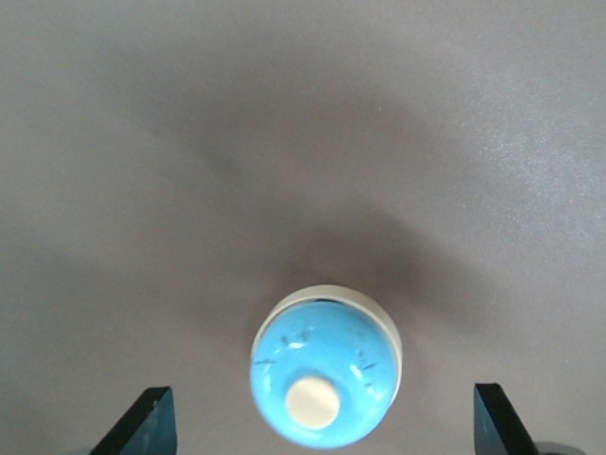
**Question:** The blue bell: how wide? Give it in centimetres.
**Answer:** 6.1 centimeters

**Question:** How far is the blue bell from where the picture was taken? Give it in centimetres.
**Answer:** 18.5 centimeters

